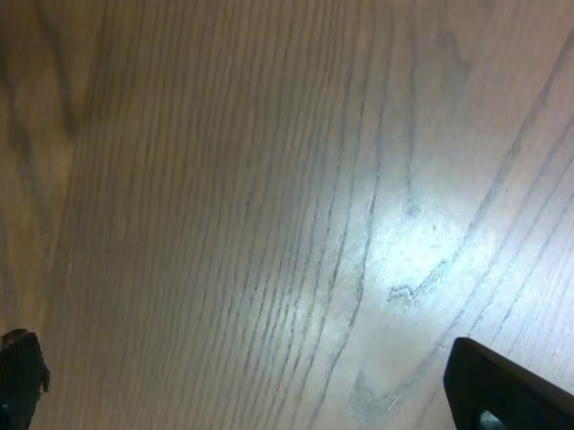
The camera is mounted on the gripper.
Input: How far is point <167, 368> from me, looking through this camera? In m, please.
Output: roughly 0.224 m
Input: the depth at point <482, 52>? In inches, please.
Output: roughly 8.8 in
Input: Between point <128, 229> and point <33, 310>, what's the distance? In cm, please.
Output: roughly 6.5 cm
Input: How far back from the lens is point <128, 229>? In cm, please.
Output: roughly 20.1 cm
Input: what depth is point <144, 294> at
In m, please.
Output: roughly 0.211 m
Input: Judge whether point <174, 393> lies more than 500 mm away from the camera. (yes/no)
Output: no
